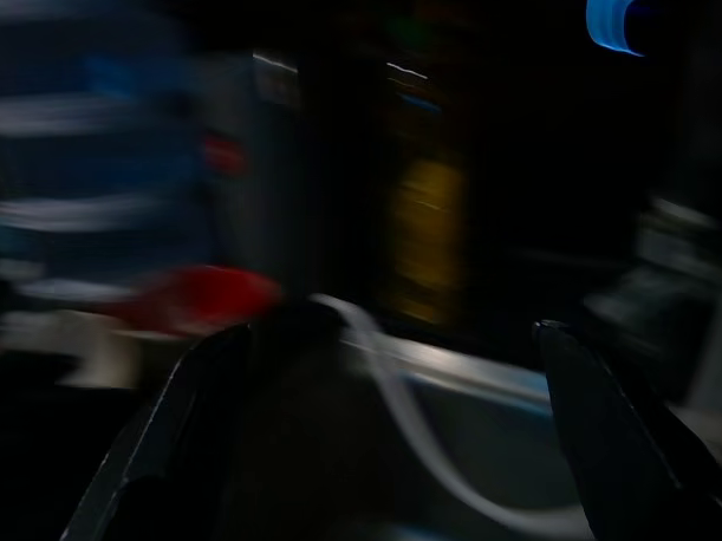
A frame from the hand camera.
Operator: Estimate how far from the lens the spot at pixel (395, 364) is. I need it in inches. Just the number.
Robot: 17.4
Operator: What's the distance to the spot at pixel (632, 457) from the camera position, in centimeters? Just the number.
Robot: 7.3
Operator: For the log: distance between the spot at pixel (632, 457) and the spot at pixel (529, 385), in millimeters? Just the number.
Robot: 336
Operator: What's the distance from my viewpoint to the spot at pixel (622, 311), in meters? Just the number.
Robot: 0.342
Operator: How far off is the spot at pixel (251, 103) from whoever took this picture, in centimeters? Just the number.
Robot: 41.4
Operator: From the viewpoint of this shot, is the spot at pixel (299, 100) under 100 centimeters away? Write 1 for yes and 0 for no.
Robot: 1
